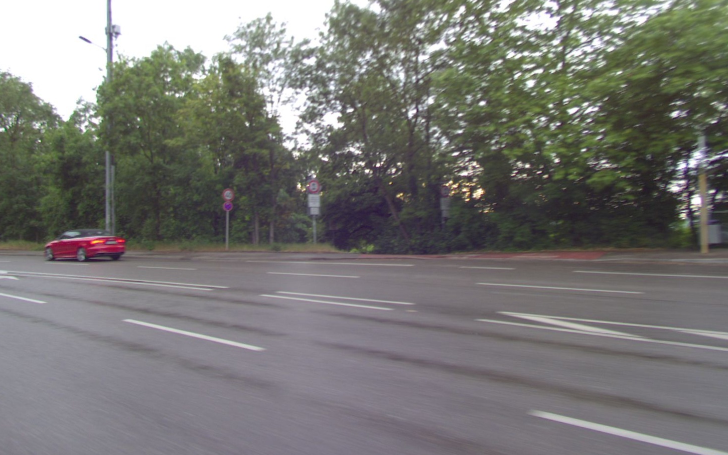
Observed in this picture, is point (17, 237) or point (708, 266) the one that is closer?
point (708, 266)

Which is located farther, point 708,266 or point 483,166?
point 483,166

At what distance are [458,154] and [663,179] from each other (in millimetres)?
8218

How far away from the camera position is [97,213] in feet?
98.9

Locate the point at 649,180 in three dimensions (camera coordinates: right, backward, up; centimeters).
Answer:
(1008, -1879, 166)

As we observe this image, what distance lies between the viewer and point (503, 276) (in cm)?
1236

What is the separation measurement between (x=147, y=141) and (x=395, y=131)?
45.0 feet

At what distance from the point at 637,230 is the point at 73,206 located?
31.0 m

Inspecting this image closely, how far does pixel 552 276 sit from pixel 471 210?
11.1 metres

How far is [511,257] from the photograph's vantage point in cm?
1774

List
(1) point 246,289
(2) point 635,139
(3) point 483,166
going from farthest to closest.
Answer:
(3) point 483,166 > (2) point 635,139 > (1) point 246,289

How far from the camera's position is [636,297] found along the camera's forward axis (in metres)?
9.02

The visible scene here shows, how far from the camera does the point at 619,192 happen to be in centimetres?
1938

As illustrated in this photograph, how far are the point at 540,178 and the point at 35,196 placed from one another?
35528 mm

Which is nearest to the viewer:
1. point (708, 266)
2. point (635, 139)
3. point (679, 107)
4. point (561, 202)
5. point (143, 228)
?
point (708, 266)

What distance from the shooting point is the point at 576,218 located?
20740mm

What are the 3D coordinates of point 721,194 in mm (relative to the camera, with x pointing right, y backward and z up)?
(12738, -19218, 1175)

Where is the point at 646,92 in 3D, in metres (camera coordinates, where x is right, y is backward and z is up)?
(8.91, -16.69, 4.18)

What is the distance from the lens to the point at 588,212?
2036 centimetres

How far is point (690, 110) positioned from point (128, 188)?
83.5 ft

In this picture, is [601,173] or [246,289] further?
[601,173]

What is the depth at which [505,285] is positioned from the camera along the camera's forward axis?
1063 centimetres

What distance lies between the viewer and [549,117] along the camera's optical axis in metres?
22.8
